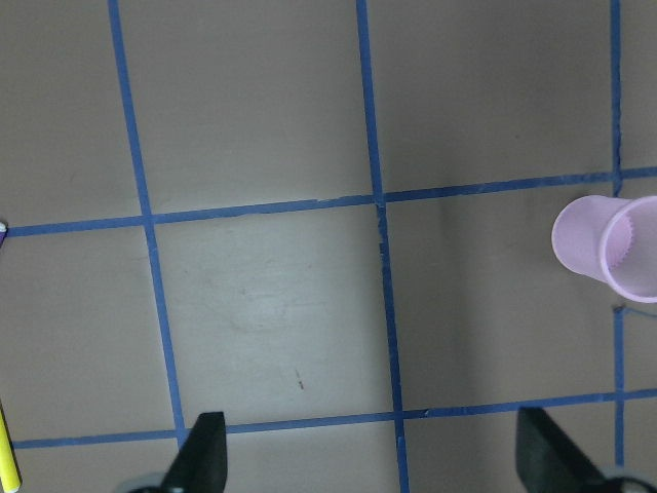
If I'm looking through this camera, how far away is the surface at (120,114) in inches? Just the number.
18.7
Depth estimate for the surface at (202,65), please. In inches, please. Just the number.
18.5
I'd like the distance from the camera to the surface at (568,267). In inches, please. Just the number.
19.3
